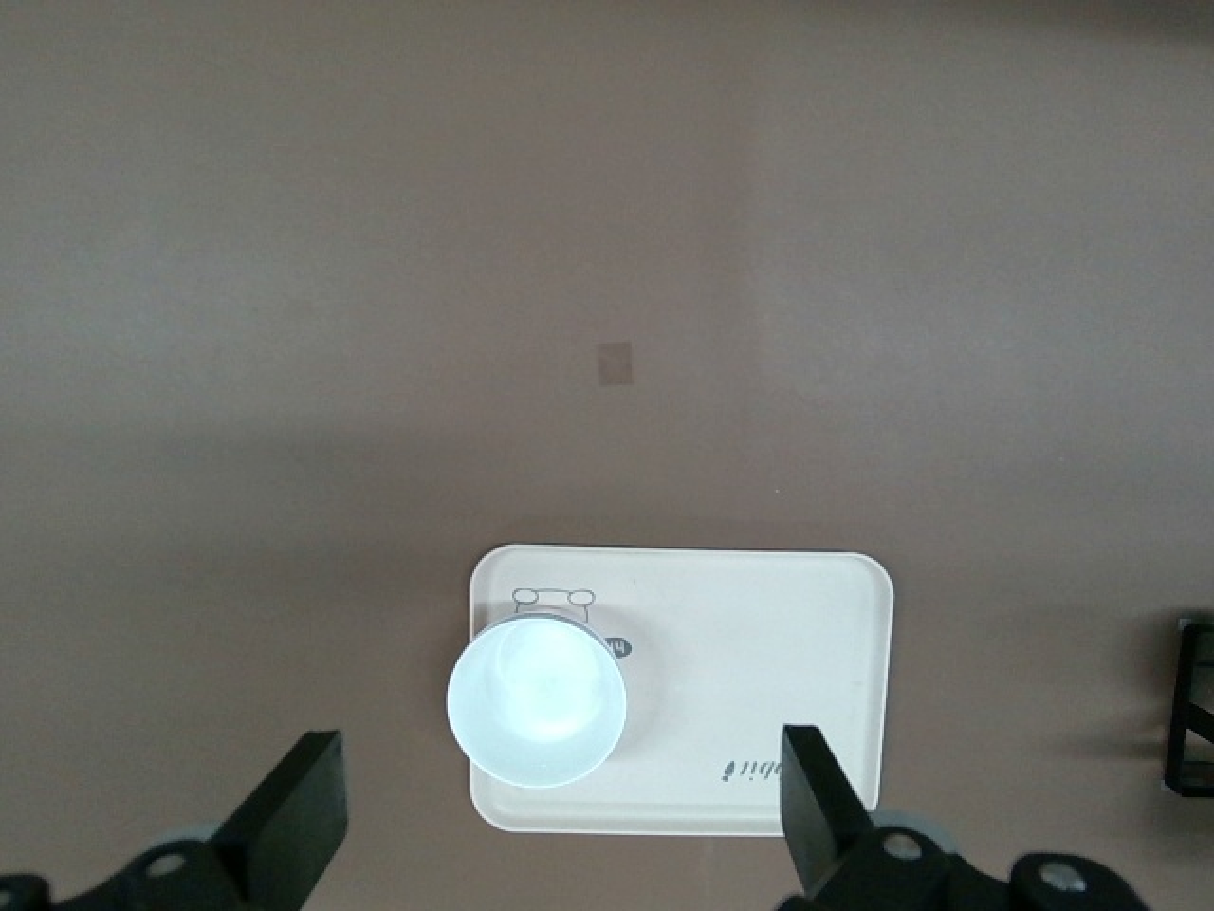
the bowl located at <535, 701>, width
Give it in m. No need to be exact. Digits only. 0.12
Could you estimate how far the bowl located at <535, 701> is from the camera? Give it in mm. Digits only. 528
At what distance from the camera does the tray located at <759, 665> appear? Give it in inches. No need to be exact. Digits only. 21
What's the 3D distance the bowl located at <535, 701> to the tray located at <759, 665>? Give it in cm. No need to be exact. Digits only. 17
